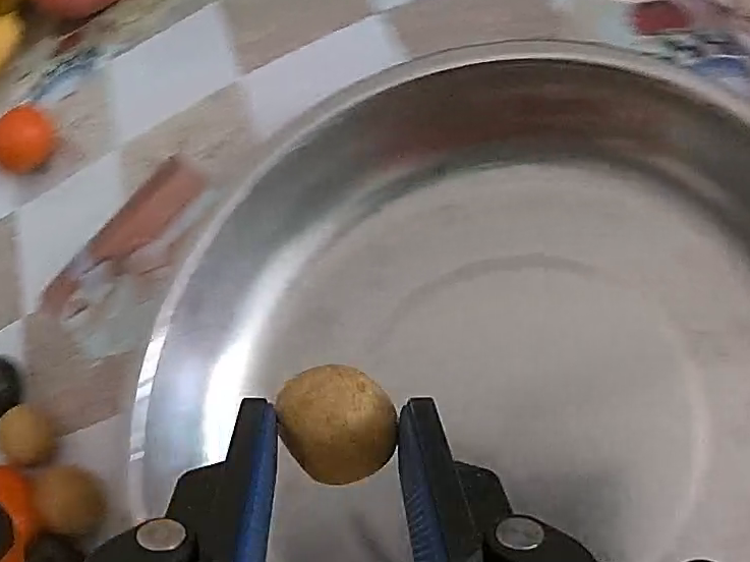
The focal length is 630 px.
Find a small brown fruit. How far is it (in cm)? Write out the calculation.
Position in the image: (335, 418)
Opposite edges: (311, 369), (365, 476)
Size in the image = sqrt((365 - 311)**2 + (476 - 369)**2) = 120 px
Actual size ~ 2.5 cm
Depth = focal length * actual size / size in the image = 630 * 2.5 / 120 = 13.1 cm
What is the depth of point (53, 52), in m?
0.336
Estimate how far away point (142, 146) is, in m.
0.273
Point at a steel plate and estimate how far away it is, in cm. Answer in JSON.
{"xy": [640, 313], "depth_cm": 17.5}
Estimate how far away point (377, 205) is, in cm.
21.4
